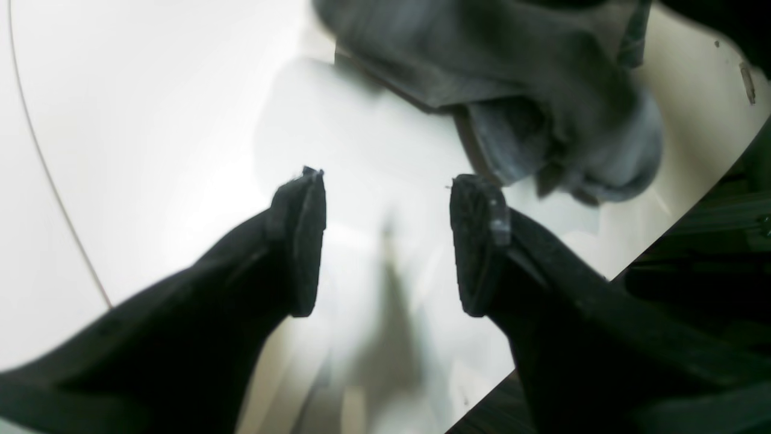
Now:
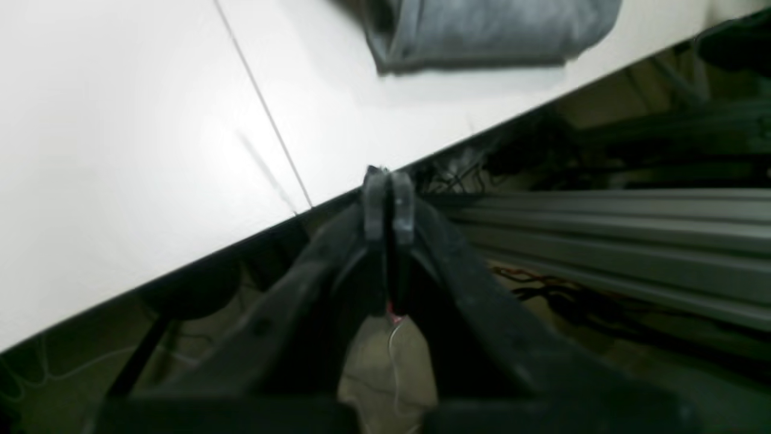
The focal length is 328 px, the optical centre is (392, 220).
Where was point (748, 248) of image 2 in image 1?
out of view
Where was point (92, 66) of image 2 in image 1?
out of view
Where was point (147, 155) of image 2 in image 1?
out of view
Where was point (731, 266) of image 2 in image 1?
out of view
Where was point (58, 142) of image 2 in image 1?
out of view
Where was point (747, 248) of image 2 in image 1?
out of view
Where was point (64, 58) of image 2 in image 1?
out of view
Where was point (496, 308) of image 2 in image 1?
on the gripper
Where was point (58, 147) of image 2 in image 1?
out of view
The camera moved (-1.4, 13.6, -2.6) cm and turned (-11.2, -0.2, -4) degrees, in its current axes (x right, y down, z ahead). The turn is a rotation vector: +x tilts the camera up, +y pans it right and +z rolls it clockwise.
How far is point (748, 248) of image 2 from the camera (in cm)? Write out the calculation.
Same point in image 1: out of view, so can't triangulate
Depth ≈ 15.8 cm
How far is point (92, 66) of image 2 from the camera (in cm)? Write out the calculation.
Same point in image 1: out of view, so can't triangulate
Depth ≈ 14.6 cm
